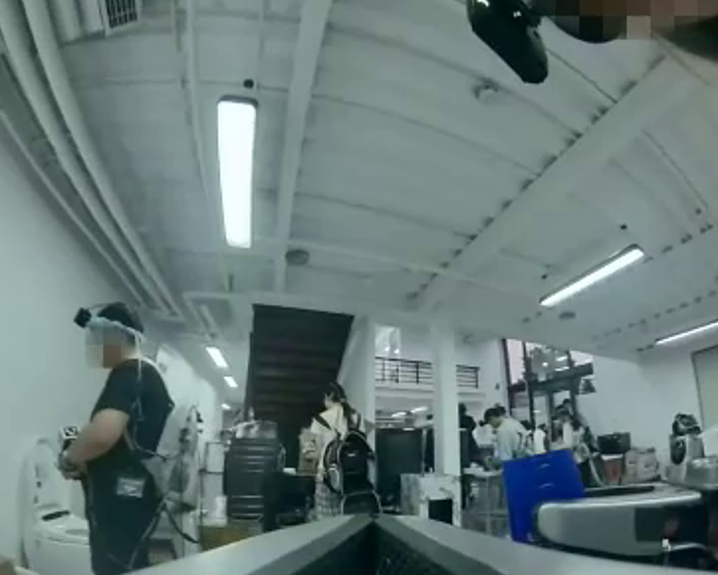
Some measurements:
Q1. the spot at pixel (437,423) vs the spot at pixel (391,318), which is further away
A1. The spot at pixel (391,318)

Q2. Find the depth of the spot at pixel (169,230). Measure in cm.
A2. 268 cm

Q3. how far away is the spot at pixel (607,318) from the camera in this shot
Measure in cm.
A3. 386 cm

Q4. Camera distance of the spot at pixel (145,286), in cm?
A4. 278 cm

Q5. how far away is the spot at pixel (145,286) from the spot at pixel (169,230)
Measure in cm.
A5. 64 cm

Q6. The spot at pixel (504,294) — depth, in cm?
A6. 374 cm

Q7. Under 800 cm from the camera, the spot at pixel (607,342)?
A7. Yes

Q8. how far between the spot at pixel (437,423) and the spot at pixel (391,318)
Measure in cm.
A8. 146 cm

